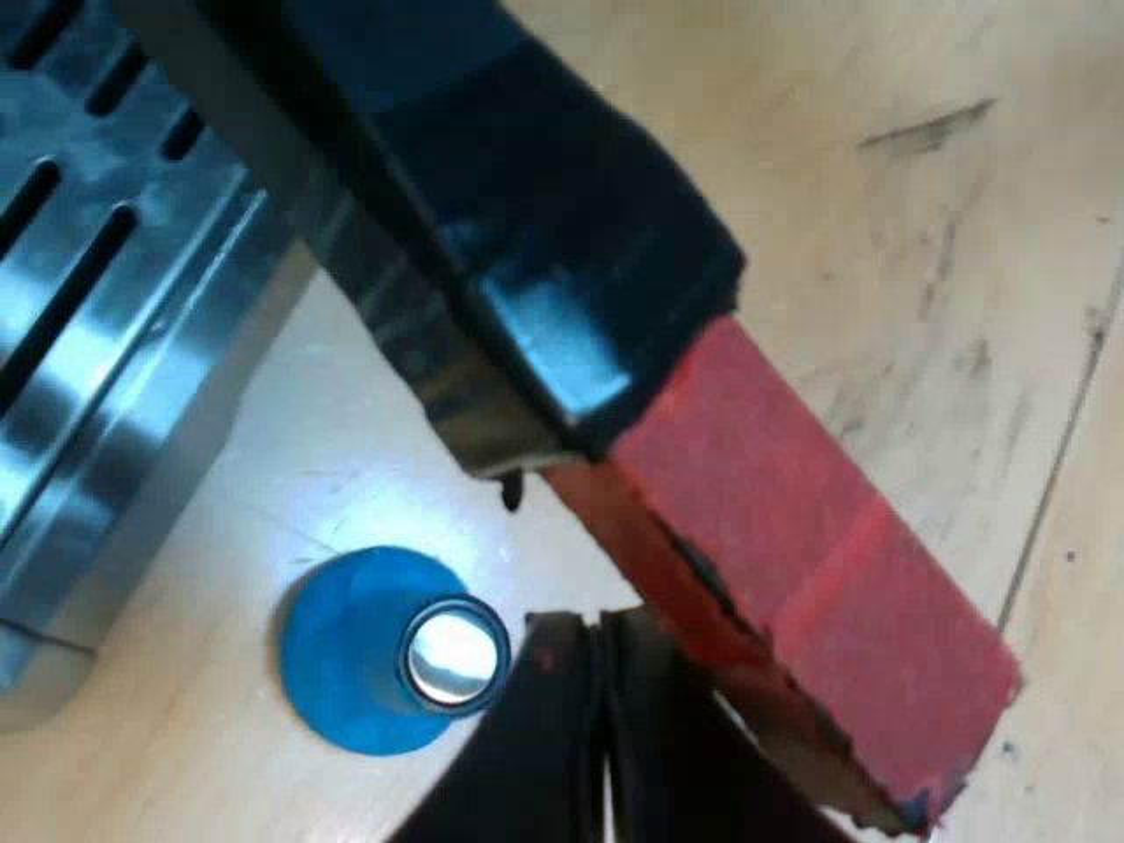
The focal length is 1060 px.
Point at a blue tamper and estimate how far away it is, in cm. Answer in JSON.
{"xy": [378, 655], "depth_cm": 21.5}
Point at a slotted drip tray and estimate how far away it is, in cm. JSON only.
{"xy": [106, 334], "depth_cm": 20.5}
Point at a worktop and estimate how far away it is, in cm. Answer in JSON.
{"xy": [914, 211], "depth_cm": 36.2}
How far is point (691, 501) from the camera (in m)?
0.083
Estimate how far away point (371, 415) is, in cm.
27.9
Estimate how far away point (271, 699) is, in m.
0.258
